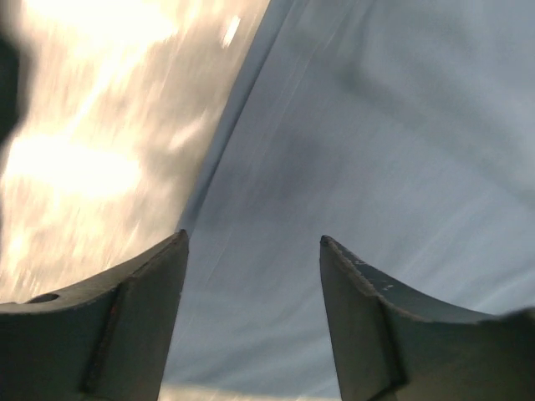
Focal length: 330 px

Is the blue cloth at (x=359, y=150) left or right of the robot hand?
Compared with the jaws, the blue cloth at (x=359, y=150) is off to the right.
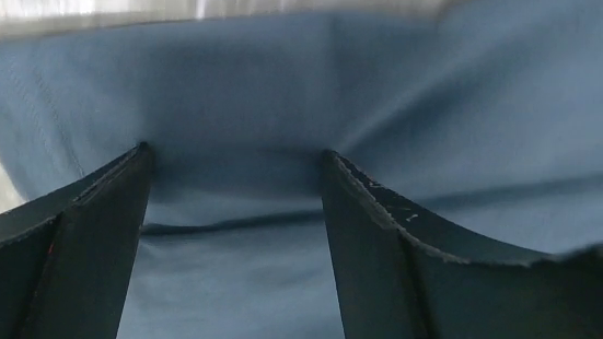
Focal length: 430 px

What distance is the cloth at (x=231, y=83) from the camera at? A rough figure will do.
From the lens, the cloth at (x=231, y=83) is about 0.14 metres away.
